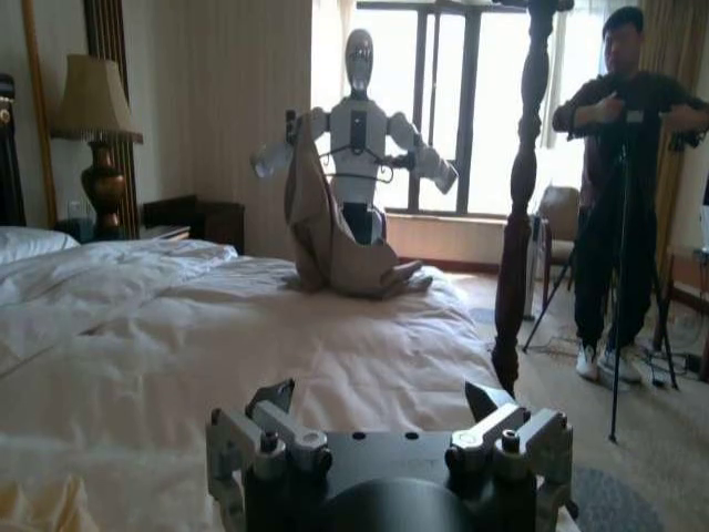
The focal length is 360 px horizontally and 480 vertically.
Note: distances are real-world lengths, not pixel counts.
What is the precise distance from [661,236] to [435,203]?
2.384 meters

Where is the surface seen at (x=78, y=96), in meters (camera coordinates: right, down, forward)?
(-1.512, -0.702, 1.922)

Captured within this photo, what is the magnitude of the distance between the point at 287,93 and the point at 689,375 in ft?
11.417

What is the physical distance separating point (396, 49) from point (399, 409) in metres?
4.327

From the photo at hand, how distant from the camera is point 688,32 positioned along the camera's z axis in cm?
380.1

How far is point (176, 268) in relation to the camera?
1.342 metres

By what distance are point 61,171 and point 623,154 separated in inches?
128.16

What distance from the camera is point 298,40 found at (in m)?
3.340

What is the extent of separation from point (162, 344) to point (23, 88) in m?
1.774

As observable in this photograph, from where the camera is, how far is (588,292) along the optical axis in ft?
7.531

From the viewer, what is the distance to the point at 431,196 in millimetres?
4648

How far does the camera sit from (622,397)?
200.4 cm

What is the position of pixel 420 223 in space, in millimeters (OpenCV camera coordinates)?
(772, -455, 4542)

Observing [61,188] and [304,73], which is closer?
[61,188]

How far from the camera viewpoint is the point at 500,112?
4.401 metres

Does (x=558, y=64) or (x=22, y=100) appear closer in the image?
(x=22, y=100)

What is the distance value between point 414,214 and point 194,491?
4314mm

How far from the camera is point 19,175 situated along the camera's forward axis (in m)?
1.767

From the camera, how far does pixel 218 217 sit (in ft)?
9.629

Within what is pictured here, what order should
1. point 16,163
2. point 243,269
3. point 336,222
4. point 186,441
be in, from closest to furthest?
1. point 186,441
2. point 336,222
3. point 243,269
4. point 16,163

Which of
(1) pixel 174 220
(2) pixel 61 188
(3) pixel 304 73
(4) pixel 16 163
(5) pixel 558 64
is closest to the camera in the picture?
(4) pixel 16 163

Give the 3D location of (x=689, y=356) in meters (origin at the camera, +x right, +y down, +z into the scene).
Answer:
(2.203, 0.426, 2.394)
